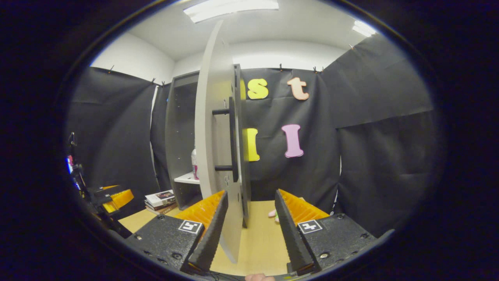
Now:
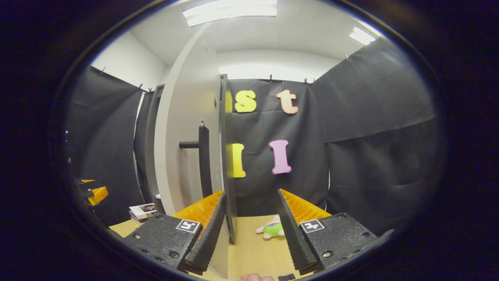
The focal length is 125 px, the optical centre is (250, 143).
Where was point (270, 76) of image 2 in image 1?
[280, 65]
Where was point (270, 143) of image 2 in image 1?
[283, 128]
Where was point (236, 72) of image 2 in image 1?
[247, 62]
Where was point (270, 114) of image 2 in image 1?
[282, 100]
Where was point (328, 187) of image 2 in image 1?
[339, 173]
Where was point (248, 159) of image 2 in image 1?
[262, 142]
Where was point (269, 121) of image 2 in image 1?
[281, 107]
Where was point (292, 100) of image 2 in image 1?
[302, 87]
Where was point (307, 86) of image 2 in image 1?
[316, 74]
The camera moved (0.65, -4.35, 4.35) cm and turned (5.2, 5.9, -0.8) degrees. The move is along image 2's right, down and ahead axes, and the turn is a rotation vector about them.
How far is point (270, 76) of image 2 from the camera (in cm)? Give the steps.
In image 1: (280, 65)
Lens distortion: too large to triangulate
Depth: about 103.0 cm
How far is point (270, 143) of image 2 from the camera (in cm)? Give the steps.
In image 1: (283, 128)
Lens distortion: small
Corrected for the turn = (283, 128) rotated by (-5.2, -5.9, 0.8) degrees = (269, 140)
Shift in y = 140 - 143 = -3 px, too small to triangulate
Depth: about 92.8 cm
